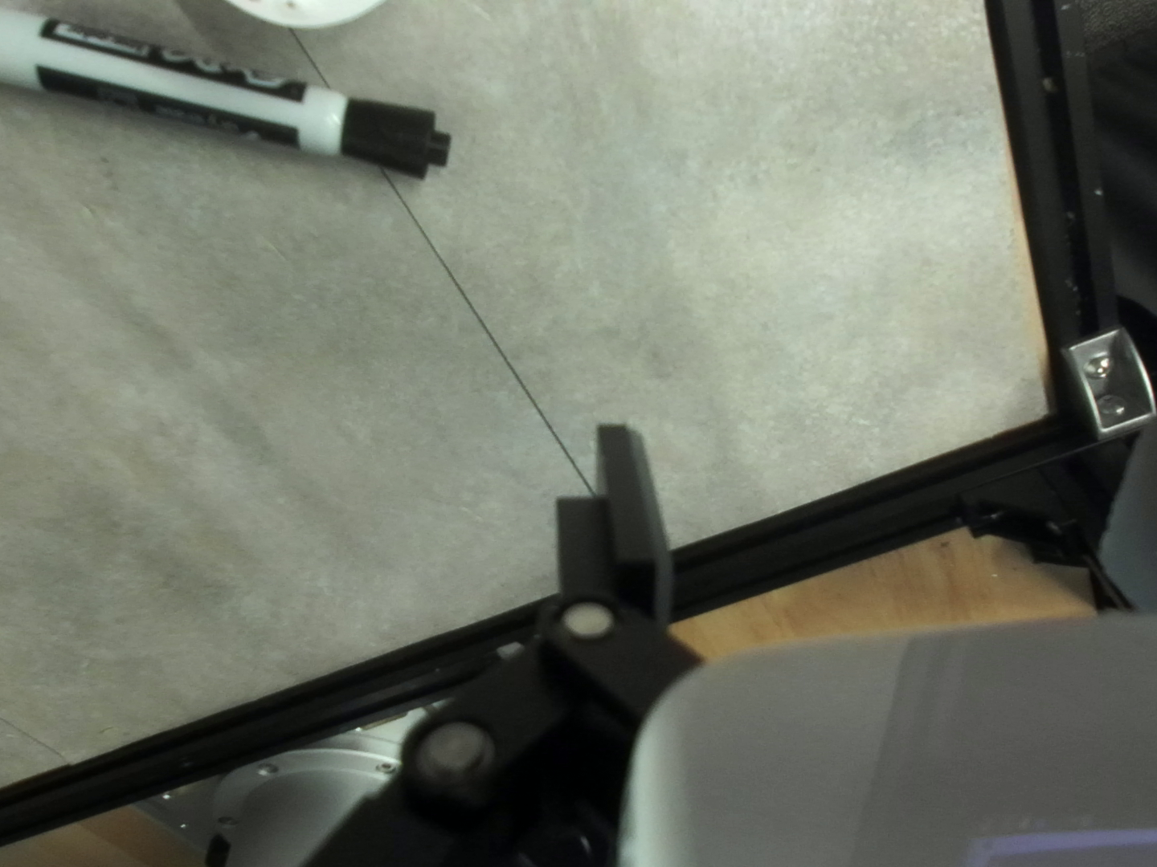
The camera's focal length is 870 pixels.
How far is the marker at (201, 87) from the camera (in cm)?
20.1
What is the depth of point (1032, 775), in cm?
6.8
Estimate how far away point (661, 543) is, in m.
0.116
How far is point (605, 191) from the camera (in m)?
0.246
